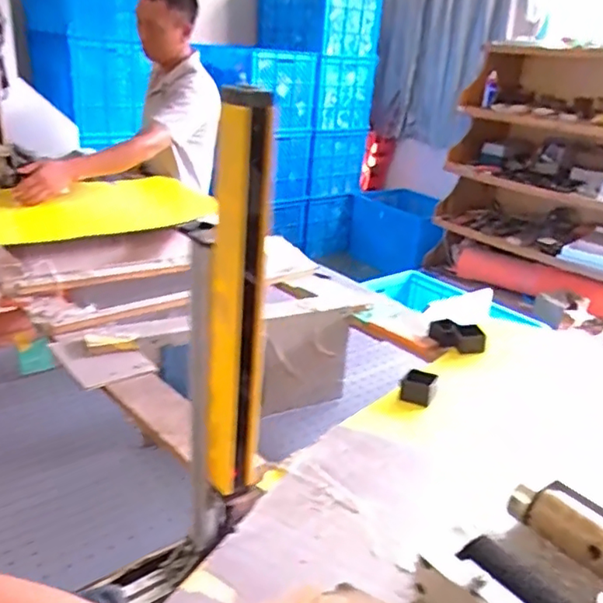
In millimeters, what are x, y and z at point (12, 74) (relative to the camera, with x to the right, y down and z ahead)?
(-1052, -825, 2100)

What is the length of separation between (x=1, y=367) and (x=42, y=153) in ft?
5.242

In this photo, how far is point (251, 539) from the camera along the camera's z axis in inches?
22.44

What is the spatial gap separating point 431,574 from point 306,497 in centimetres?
17.2

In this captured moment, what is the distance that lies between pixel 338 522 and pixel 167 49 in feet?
5.643

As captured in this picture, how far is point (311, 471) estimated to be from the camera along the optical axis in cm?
67.3

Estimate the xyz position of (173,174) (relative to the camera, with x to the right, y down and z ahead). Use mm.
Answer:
(-474, -471, 2137)

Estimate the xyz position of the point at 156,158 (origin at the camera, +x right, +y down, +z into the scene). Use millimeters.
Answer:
(-505, -497, 2010)

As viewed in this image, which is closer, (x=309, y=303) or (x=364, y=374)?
(x=309, y=303)

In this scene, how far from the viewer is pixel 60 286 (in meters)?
1.230

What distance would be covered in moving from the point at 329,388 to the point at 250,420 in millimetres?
709

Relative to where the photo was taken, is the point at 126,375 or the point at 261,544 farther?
the point at 126,375

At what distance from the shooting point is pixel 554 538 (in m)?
0.555

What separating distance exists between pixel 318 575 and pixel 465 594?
138mm

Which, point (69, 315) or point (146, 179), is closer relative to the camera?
point (69, 315)

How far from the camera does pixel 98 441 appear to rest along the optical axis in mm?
1066

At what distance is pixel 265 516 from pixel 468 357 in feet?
1.746

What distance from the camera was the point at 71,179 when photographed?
1.965 m

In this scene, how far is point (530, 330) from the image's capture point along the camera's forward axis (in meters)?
1.068

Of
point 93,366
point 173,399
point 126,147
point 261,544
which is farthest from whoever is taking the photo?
point 126,147

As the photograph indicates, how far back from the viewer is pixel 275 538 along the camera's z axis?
22.61 inches

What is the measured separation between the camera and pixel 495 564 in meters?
0.486

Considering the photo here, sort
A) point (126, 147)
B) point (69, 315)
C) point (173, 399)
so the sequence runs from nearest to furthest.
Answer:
point (173, 399), point (69, 315), point (126, 147)
